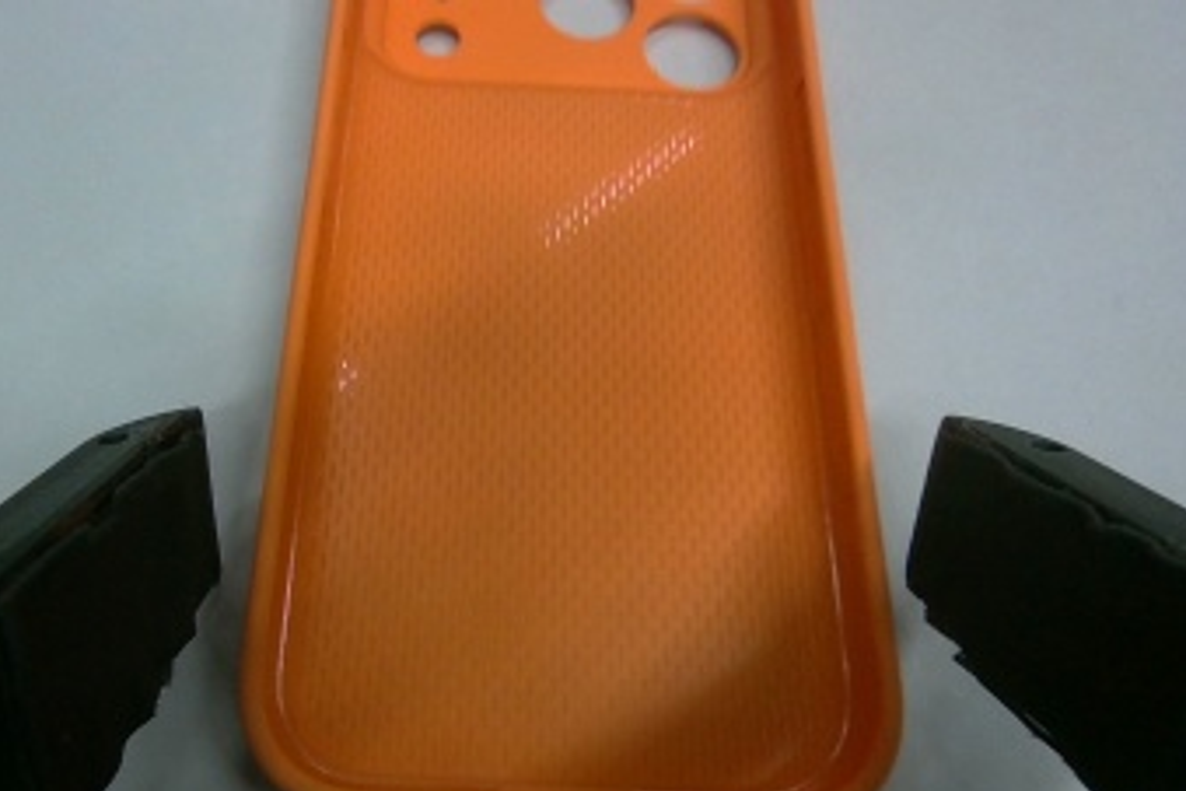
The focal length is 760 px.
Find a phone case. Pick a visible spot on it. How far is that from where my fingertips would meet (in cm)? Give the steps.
Where the fingertips would meet: pixel (557, 471), depth ~ 11.4 cm
Phone case: pixel (565, 351), depth ~ 11.0 cm
Ahead = object depth - fingertip depth = 11.0 - 11.4 = -0.4 cm
Right of the fingertips ~ 0.1 cm
Down from the fingertips ~ -1.7 cm
Distance = sqrt(ahead**2 + right**2 + down**2) = sqrt((-0.4)**2 + 0.1**2 + (-1.7)**2) = 1.7 cm
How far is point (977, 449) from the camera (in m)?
0.077
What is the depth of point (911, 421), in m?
0.110
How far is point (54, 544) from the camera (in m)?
0.063
